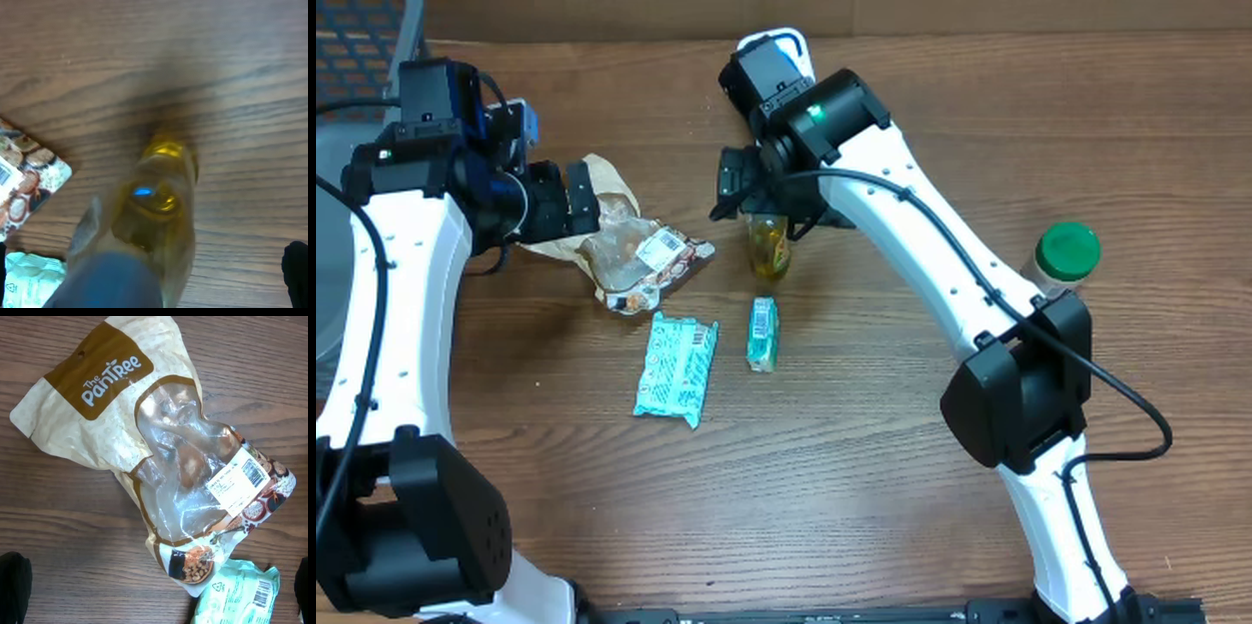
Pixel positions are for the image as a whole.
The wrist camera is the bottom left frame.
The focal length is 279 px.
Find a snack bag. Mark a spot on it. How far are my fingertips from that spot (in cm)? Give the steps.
Where the fingertips would meet: at (158, 568), depth ≈ 9.5 cm
Snack bag: at (134, 436), depth ≈ 20.7 cm
Ahead = object depth - fingertip depth = 20.7 - 9.5 = 11.2 cm
Right of the fingertips ≈ -1.9 cm
Down from the fingertips ≈ -5.9 cm
Total distance = sqrt(ahead^2 + right^2 + down^2) = sqrt(11.2^2 + (-1.9)^2 + (-5.9)^2) = 12.8 cm
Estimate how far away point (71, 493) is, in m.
0.248
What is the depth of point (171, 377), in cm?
22.3
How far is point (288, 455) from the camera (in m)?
0.282
